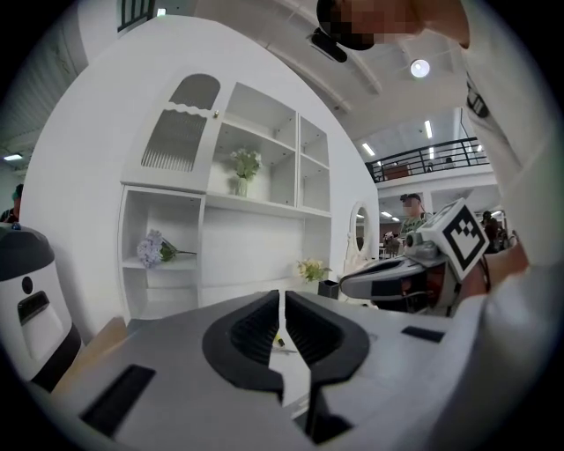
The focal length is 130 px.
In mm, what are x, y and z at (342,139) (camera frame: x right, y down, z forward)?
(789, -1127, 1460)

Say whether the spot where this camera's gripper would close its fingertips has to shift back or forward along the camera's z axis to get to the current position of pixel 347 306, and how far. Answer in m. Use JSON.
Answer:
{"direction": "back", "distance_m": 0.041}

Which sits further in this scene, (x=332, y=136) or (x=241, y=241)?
(x=332, y=136)

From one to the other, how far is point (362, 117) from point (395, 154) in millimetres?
1703

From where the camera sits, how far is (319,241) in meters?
0.87

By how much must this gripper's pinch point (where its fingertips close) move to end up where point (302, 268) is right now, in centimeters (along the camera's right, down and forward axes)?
(10.6, 17.1, 58.1)

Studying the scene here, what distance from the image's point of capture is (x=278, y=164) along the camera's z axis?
2.590ft

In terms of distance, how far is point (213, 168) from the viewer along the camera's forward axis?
0.64 meters

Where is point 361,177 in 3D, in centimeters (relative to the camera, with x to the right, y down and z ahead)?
(117.0, -71.5, 170.8)

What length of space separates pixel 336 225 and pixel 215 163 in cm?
113.7

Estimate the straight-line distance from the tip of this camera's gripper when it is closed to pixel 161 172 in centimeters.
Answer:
49.8

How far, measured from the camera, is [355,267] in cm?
126.6

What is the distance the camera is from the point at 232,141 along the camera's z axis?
0.57 metres

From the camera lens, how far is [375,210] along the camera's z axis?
2019mm

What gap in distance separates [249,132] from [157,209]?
1.821 feet

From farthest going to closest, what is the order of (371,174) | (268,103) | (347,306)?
1. (371,174)
2. (268,103)
3. (347,306)

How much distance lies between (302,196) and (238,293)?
31.08 inches

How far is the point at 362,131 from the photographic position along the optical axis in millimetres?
3547

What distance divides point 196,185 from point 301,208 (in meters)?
0.48

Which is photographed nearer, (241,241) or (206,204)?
(206,204)

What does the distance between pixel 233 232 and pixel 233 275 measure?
0.785 feet

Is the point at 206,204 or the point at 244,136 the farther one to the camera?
the point at 206,204

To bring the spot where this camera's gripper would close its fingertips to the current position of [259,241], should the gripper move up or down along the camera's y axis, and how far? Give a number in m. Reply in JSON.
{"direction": "down", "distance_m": 0.041}

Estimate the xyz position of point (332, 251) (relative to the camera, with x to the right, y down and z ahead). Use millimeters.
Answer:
(328, 161, 815)

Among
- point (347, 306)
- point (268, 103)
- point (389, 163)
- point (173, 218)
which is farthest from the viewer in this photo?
point (389, 163)

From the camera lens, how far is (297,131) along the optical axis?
675 millimetres

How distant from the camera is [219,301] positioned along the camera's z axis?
629 mm
